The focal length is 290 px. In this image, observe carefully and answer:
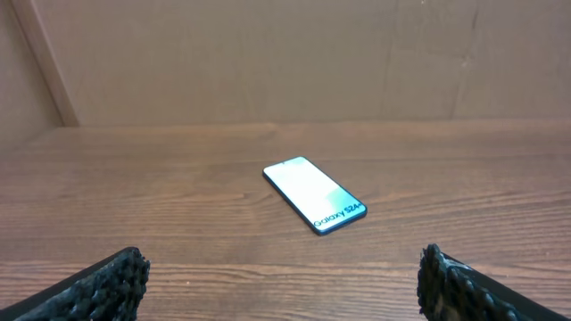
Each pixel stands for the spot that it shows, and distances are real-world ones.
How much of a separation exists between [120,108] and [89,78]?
8.2 centimetres

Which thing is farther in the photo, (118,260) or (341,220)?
(341,220)

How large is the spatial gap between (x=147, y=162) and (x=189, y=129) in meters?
0.136

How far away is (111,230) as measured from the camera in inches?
13.98

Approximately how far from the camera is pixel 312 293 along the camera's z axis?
268 mm

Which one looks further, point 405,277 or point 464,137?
point 464,137

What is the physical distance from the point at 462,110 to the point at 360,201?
1.275 ft

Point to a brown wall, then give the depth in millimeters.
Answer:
[285, 53], 562 millimeters

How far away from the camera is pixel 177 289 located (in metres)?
0.279

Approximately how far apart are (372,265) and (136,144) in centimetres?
48.6

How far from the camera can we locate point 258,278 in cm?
28.6

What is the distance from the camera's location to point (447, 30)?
53.1 cm

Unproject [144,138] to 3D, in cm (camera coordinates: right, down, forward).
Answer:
(-28.4, -4.5, 58.0)

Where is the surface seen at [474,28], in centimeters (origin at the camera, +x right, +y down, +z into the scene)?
(34.5, -24.5, 52.7)

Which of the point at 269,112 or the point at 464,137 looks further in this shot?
the point at 269,112

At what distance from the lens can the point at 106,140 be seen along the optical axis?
1.920ft

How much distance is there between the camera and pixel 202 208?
15.10 inches

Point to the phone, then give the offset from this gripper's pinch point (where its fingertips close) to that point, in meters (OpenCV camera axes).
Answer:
[315,195], offset (0.039, 0.012, 0.287)

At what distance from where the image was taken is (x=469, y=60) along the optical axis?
0.555 metres
